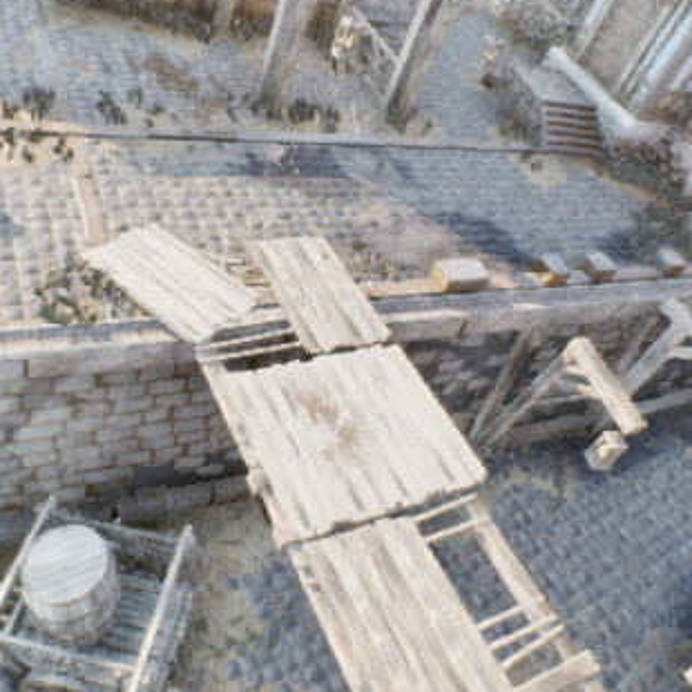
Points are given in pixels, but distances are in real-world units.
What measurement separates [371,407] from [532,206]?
6.75 meters

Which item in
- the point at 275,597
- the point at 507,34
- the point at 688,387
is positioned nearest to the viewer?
the point at 275,597

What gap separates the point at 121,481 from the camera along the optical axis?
9.72 metres

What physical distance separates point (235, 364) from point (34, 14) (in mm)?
8219

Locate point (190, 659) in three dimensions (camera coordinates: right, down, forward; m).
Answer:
(-2.01, 3.95, 9.15)

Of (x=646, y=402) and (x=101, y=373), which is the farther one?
(x=646, y=402)

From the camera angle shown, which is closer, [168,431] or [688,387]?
[168,431]

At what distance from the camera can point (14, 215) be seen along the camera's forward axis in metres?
8.77

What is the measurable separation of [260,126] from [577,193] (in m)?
6.39

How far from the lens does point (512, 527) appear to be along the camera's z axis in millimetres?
12471

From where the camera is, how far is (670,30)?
47.1ft

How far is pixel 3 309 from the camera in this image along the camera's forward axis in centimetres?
775

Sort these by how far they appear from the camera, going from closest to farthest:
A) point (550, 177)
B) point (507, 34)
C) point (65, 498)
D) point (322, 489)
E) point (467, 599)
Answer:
point (322, 489) < point (65, 498) < point (467, 599) < point (550, 177) < point (507, 34)

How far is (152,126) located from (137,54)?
95.2 inches

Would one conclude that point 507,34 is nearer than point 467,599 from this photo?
No

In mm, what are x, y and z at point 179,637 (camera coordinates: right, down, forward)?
(-1976, 3367, 8375)

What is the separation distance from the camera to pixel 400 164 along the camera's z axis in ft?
42.2

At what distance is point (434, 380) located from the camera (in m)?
11.5

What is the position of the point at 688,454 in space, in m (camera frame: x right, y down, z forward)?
(6.68, 2.08, 15.00)

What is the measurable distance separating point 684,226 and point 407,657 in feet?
36.0

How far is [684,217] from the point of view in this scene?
14569 millimetres

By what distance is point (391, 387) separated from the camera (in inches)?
338

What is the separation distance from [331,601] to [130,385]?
3760mm
